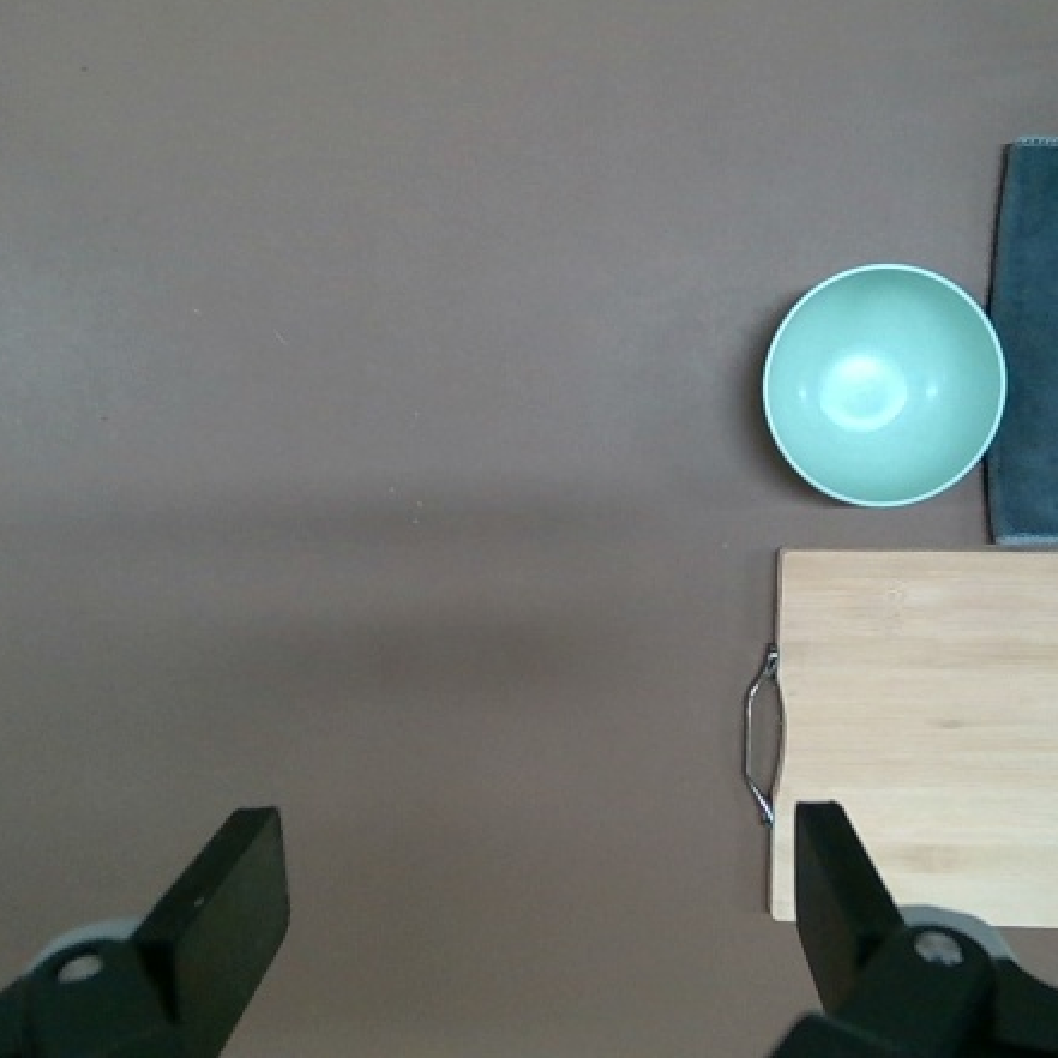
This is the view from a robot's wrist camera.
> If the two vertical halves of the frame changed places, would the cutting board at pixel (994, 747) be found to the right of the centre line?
No.
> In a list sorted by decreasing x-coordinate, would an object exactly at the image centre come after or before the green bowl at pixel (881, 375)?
After.
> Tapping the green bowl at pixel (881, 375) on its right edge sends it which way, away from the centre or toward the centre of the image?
Toward the centre.
